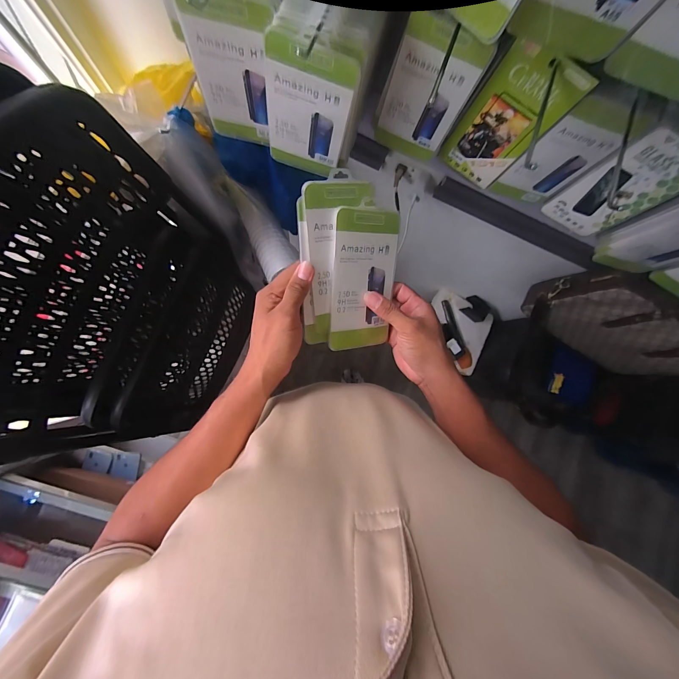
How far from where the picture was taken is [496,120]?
0.37 m

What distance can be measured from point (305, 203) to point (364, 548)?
29.9 cm

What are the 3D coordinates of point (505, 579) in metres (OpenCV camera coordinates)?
(0.082, 0.119, 0.153)

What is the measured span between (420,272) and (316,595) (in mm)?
1067

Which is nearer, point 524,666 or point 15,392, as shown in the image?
point 524,666

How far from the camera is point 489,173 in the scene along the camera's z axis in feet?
1.43

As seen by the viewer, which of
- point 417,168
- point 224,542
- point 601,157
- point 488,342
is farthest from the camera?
point 488,342

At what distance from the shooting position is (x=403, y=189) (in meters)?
0.64

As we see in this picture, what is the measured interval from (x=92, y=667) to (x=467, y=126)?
1.849ft

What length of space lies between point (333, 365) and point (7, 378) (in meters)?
1.06

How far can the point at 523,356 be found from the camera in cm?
90.5

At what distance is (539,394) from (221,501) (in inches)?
42.51

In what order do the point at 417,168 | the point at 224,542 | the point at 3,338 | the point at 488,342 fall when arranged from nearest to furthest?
the point at 224,542 → the point at 3,338 → the point at 417,168 → the point at 488,342

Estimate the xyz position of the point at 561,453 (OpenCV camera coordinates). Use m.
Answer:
(1.100, 0.564, 1.535)

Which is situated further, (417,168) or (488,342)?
(488,342)

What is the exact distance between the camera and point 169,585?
0.519ft

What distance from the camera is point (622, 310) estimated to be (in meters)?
0.64

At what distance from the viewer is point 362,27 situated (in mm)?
271

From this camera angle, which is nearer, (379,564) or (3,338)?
(379,564)

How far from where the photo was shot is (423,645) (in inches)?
4.96

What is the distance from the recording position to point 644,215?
405 millimetres

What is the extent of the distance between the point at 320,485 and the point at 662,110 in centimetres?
49.0

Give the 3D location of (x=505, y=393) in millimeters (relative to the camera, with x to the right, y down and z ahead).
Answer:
(539, 174, 1005)
